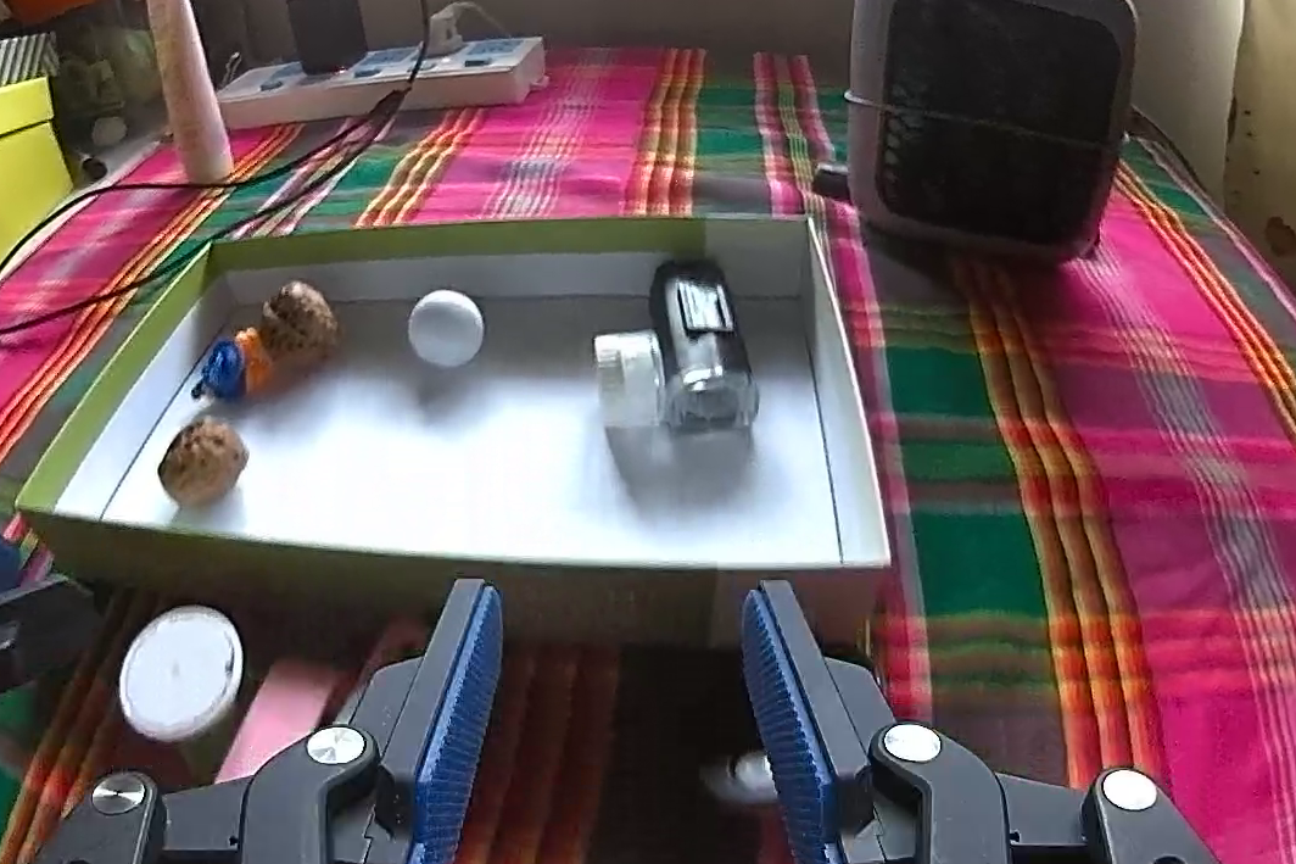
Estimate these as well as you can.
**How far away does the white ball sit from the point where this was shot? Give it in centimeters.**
~24.4 cm.

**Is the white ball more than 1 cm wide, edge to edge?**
Yes.

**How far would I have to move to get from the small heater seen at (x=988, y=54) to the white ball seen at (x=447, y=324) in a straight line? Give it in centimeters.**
~22.3 cm.

